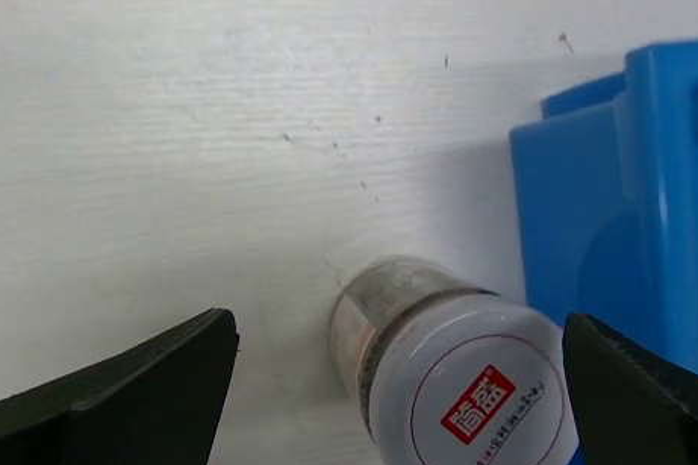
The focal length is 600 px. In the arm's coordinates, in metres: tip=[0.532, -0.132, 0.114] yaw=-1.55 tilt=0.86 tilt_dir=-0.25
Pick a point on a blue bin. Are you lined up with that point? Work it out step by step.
Blue bin: pixel (656, 168)
Going straight down, the gripper lands at: (369, 308)
Error right in the image ≈ 0.062 m
Error up in the image ≈ 0.039 m
Image right, in the arm's axes = (cos(yaw), sin(yaw)) = (cos(-1.55), sin(-1.55)) = (0.021, -1.000)
Image up, in the arm's axes = (-sin(yaw), cos(yaw)) = (1.000, 0.021)
Move = error right × image right + error up × image up = 0.062 × (0.021, -1.000) + 0.039 × (1.000, 0.021) = (0.040, -0.061) m
Goal = tip + move = (0.532, -0.132) + (0.040, -0.061) = (0.572, -0.193) m
Distance to move = √(0.040² + (-0.061)²) = 0.073 m
Lined up (within 0.02 m)? 0.073 ≥ 0.02, so no
